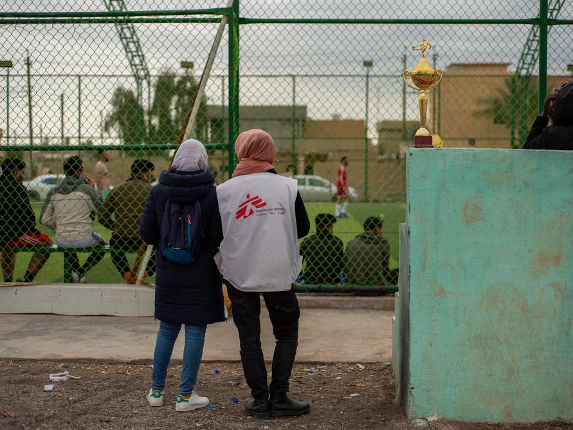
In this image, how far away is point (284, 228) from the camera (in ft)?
12.4

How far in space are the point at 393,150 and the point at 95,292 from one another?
2214 centimetres

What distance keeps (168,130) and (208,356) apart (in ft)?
47.2

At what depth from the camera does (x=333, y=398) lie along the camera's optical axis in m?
4.22

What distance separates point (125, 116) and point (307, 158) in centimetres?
806

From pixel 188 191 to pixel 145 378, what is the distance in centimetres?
148

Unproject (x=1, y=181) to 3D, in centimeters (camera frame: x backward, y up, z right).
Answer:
(-692, 35, -297)

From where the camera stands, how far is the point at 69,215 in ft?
23.4

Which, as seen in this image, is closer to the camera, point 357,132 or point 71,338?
point 71,338

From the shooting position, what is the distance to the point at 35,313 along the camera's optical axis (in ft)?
20.4

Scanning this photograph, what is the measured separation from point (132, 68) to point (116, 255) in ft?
36.3

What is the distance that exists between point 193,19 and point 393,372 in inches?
139

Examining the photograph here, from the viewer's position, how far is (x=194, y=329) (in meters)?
3.93

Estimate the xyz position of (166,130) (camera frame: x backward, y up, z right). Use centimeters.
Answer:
(-1891, 241, -343)

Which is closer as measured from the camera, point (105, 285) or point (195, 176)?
point (195, 176)

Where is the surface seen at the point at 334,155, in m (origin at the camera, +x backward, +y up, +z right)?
(-23.90, 2.15, 1.72)

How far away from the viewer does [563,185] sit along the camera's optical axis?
11.3 feet

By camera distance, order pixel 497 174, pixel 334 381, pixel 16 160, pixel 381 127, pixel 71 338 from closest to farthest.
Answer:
pixel 497 174, pixel 334 381, pixel 71 338, pixel 16 160, pixel 381 127

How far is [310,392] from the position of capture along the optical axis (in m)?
4.34

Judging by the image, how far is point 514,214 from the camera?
347 centimetres

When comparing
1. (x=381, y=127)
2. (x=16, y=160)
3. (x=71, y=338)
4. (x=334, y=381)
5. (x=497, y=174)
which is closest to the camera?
(x=497, y=174)

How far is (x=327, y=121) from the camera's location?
27.9m
